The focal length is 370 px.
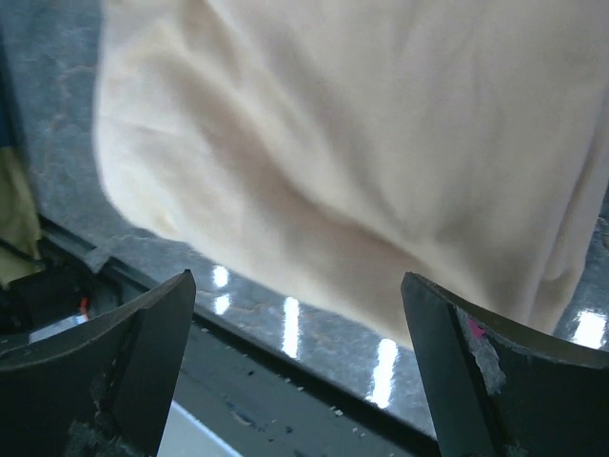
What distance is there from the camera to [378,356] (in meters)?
0.213

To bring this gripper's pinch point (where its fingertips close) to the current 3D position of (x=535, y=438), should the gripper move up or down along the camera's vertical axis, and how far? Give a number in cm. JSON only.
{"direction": "down", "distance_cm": 1.8}

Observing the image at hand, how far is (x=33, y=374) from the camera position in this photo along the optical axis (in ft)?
0.198

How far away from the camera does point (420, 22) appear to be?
0.464 ft

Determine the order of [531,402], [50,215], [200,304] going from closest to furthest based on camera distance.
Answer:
[531,402]
[200,304]
[50,215]

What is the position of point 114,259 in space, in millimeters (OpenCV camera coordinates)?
(-197, 31, 387)

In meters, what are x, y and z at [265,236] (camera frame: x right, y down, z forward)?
(-0.018, 0.003, 0.178)

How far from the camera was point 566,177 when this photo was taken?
0.136 meters

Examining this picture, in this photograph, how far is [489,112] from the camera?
145 millimetres

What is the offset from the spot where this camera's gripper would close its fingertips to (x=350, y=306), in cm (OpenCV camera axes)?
(2.4, 1.4, 2.1)

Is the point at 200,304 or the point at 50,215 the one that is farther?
the point at 50,215

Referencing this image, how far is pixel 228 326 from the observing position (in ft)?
0.975

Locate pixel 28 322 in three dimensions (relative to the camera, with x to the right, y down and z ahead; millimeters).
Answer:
(-291, 98, 390)

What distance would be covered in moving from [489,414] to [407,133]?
11.4 centimetres

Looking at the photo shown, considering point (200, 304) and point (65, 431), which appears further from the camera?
point (200, 304)

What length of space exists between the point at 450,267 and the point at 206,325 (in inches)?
8.66

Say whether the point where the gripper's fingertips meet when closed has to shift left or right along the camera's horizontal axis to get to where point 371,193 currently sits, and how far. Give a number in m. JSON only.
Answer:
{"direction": "right", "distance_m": 0.034}

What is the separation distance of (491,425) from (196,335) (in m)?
0.286

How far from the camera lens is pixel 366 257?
172 mm

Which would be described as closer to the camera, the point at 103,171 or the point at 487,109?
the point at 487,109

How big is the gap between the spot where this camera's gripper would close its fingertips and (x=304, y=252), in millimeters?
23

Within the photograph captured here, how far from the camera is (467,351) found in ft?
0.303

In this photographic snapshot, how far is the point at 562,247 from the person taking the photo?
143 mm

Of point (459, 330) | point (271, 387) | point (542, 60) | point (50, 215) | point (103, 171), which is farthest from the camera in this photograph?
point (50, 215)

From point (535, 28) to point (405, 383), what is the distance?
177 millimetres

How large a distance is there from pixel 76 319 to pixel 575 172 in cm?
49.5

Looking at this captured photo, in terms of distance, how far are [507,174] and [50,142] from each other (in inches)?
17.25
